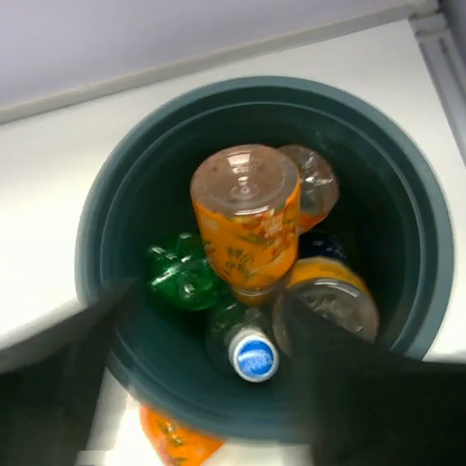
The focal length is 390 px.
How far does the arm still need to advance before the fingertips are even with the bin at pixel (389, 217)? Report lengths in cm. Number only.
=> 9.4
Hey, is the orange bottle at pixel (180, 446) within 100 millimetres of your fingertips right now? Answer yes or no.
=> no
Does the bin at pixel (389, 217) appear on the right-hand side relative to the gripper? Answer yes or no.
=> yes
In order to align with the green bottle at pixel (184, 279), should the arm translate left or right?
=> left
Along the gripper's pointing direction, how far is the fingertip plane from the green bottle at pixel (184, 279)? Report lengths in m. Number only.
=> 0.073
